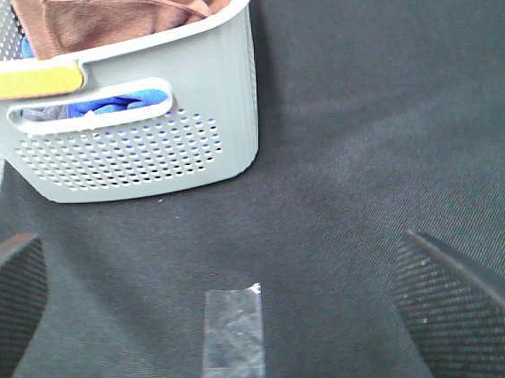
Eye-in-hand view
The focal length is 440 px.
The vertical component of the brown plush towel seen at <75, 3>'s offset from the gripper axis, in the wrist image, is 53 mm up.
The side offset from the fingertips to the grey perforated basket seen at <193, 141> works out to 20 mm to the left.
The horizontal offset in the image from the tool tip to the brown plush towel seen at <75, 3> is 133 mm to the left.
Only counting the approach direction, the grey perforated basket seen at <193, 141> is forward of the fingertip plane by 248 mm.
